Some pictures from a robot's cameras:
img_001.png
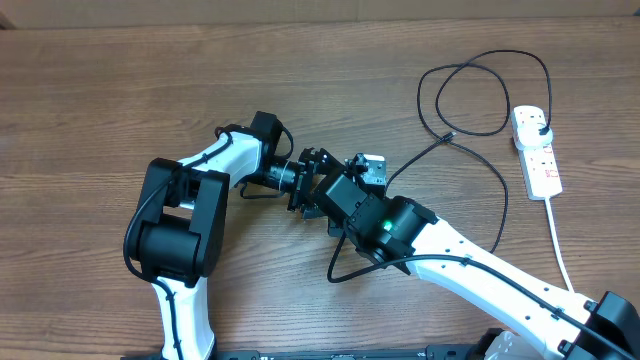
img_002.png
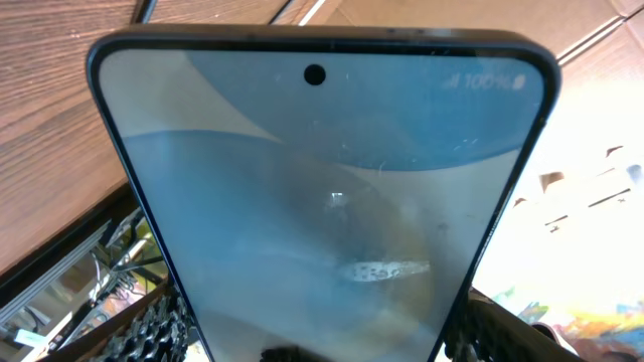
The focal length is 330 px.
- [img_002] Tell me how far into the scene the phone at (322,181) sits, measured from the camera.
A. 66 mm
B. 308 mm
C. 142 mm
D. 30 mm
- A. 66 mm
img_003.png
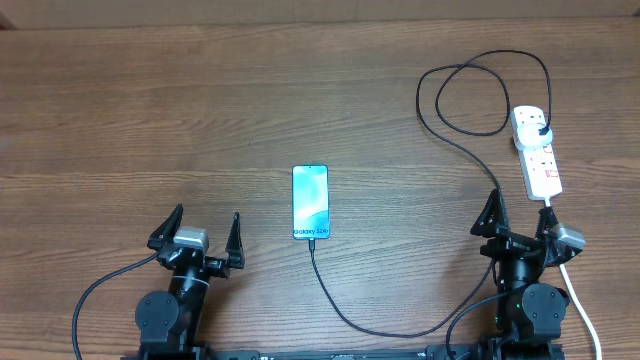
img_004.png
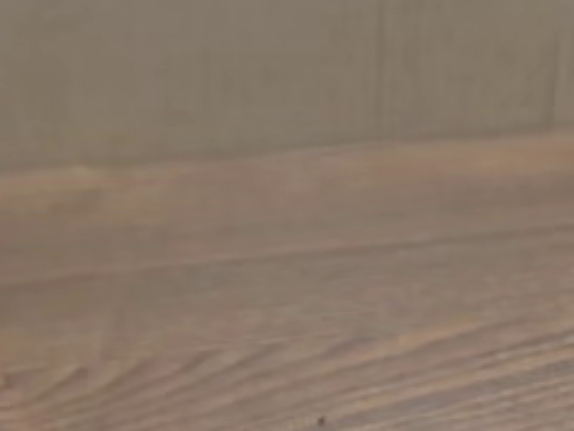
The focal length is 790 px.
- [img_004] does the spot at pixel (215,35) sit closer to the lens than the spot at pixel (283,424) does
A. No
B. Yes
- A. No
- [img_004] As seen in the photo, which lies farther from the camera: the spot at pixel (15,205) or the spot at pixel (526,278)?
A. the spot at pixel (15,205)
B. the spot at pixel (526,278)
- A. the spot at pixel (15,205)
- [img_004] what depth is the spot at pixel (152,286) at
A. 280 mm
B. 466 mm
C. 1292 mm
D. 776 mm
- B. 466 mm
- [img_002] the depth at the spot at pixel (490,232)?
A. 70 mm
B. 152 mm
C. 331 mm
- A. 70 mm
